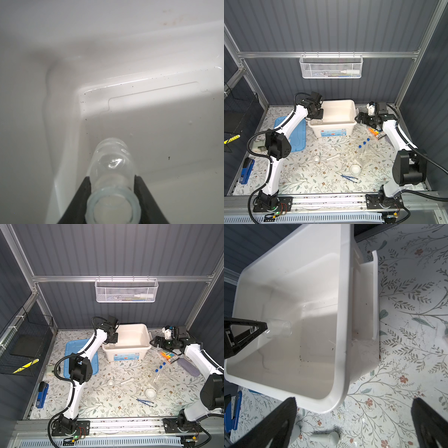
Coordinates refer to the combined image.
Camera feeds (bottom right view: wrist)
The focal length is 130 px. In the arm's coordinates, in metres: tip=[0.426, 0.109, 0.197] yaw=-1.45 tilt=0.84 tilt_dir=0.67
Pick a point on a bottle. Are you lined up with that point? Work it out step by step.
Bottle: at (278, 328)
Where the gripper would land if lowered vertically: (399, 378)
Gap right in the picture ~ -0.270 m
Gap up in the picture ~ 0.110 m
Picture right, in the arm's axes = (cos(yaw), sin(yaw)) = (cos(-1.45), sin(-1.45)) = (0.121, -0.993)
Picture up, in the arm's axes = (-sin(yaw), cos(yaw)) = (0.993, 0.121)
Move = gap right * picture right + gap up * picture up = -0.270 * (0.121, -0.993) + 0.110 * (0.993, 0.121) = (0.077, 0.281) m
New position = tip + move = (0.426, 0.109) + (0.077, 0.281) = (0.503, 0.390) m
Length of the move = sqrt(0.077**2 + 0.281**2) = 0.291 m
Lined up (within 0.02 m)? 0.291 >= 0.02, so no
